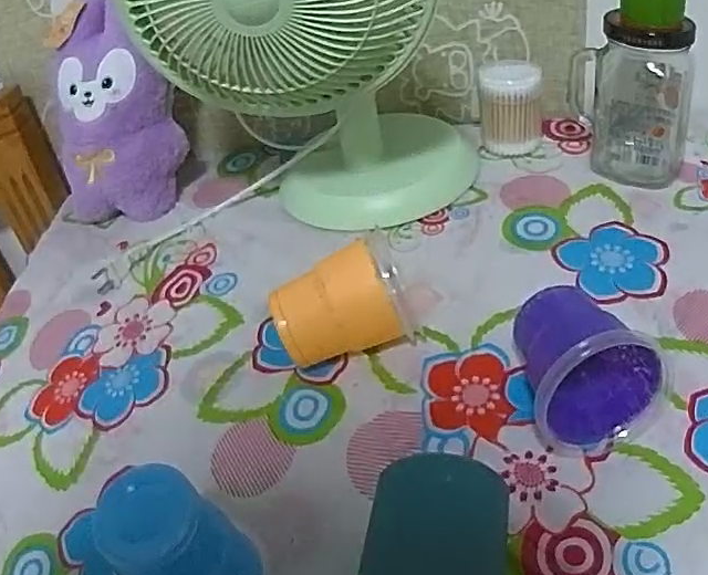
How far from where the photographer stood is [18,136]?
0.652 meters

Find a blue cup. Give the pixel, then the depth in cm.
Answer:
(183, 546), 27.4 cm

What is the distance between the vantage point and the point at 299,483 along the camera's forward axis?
375 mm

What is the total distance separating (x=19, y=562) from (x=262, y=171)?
0.421 m

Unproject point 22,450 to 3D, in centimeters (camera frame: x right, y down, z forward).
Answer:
(-24.6, 10.5, 44.6)

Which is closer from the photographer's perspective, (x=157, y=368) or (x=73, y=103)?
(x=157, y=368)

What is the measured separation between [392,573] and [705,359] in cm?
24.8

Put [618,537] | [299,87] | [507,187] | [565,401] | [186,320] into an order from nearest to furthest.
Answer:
[618,537]
[565,401]
[299,87]
[186,320]
[507,187]

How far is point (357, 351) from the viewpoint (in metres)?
0.445

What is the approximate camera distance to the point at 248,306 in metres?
0.508

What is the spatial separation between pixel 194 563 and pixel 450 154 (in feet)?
1.347

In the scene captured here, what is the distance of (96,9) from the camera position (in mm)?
586

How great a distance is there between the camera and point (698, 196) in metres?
0.515

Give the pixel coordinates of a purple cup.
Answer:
(586, 373)

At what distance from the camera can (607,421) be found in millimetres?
354

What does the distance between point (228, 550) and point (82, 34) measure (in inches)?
19.95

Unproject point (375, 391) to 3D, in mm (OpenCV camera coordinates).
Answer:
(13, 64, 416)

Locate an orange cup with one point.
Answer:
[340,303]

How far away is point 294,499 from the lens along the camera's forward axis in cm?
36.7
